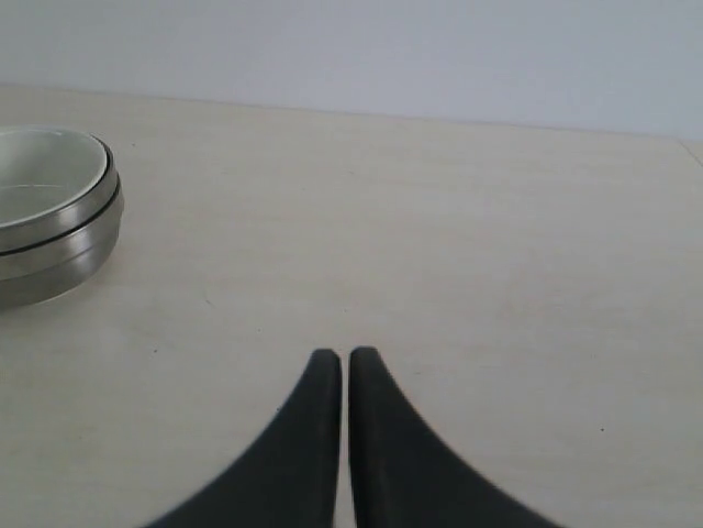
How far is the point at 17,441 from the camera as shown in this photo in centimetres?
28.6

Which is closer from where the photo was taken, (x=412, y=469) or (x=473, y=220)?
(x=412, y=469)

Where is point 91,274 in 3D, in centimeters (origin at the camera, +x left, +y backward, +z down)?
(17.6, -37.2, 2.3)

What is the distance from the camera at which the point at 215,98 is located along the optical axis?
669mm

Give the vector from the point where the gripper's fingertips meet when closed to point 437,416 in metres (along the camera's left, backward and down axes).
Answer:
(-0.052, -0.196, 0.070)

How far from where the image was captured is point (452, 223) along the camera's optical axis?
48.2cm

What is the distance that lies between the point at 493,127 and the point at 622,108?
150 mm

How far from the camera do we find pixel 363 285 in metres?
0.407

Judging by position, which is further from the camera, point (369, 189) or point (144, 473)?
point (369, 189)

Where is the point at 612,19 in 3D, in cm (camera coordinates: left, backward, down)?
(-28.1, -58.5, -23.7)

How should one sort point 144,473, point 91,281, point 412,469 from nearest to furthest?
point 412,469 → point 144,473 → point 91,281

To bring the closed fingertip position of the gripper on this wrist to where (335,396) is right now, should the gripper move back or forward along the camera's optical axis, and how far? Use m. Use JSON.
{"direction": "back", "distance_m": 0.026}

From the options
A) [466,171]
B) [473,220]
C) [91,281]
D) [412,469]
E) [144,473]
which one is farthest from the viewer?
[466,171]

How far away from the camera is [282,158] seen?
56.2 cm

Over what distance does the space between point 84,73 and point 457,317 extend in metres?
0.546

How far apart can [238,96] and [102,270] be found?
1.094 feet

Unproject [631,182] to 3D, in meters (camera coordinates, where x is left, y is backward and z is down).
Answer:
(-0.293, -0.569, -0.061)

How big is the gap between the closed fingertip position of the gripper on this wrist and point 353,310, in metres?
0.263

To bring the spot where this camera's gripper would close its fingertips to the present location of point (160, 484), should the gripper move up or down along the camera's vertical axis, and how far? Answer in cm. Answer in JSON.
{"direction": "down", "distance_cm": 8.9}

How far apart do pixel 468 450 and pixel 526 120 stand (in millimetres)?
474

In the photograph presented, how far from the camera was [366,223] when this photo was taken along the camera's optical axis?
1.554 ft

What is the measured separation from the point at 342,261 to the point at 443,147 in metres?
0.244

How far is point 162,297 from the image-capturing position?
382 mm

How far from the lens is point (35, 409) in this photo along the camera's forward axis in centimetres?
30.2

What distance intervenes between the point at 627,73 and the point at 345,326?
476mm

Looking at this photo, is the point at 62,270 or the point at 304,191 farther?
the point at 304,191

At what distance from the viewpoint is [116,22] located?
0.618 meters
